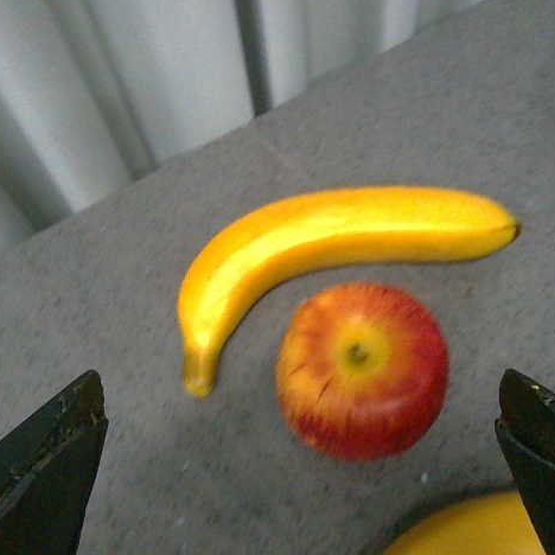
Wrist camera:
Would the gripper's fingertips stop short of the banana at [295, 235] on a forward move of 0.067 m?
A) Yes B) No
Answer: A)
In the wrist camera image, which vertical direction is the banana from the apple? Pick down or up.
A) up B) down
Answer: A)
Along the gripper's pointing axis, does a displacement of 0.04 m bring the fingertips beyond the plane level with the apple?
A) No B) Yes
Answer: A)
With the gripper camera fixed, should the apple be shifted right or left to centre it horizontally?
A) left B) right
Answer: A)
